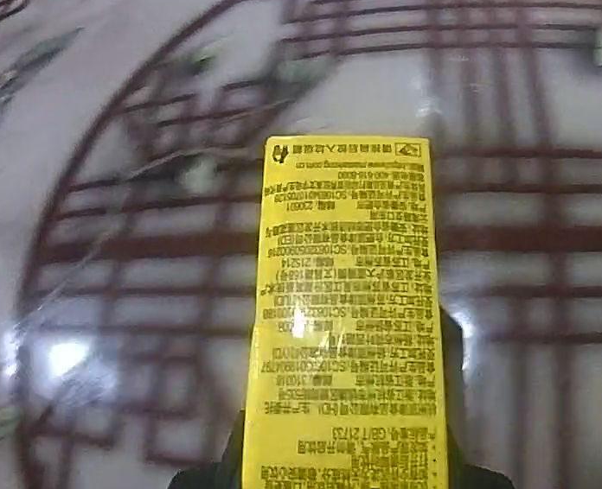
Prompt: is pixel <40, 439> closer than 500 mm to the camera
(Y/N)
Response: Y

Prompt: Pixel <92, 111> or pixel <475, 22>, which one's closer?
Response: pixel <475, 22>

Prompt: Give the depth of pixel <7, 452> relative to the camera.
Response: 205 mm

